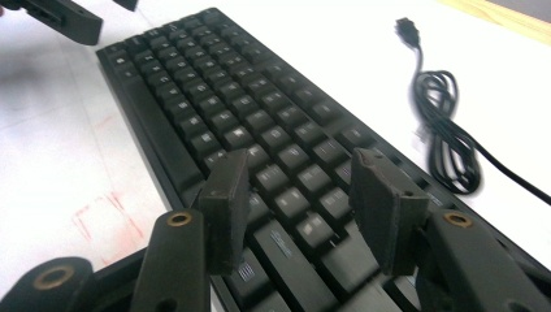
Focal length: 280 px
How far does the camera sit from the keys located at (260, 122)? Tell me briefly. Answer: Measured from the camera, the keys located at (260, 122) is 0.184 metres away.
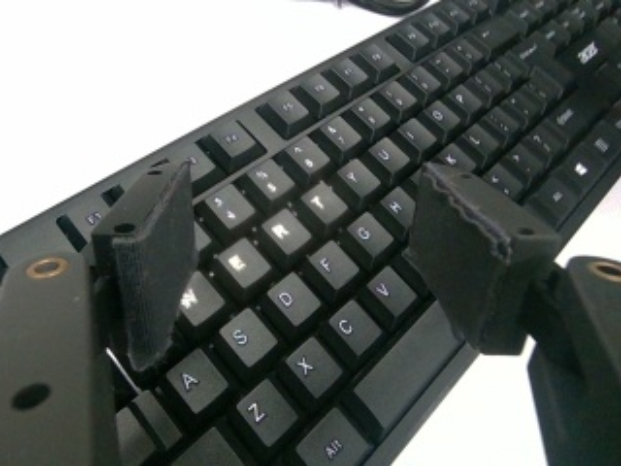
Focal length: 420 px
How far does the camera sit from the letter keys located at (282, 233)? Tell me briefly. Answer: Measured from the camera, the letter keys located at (282, 233) is 0.142 metres away.
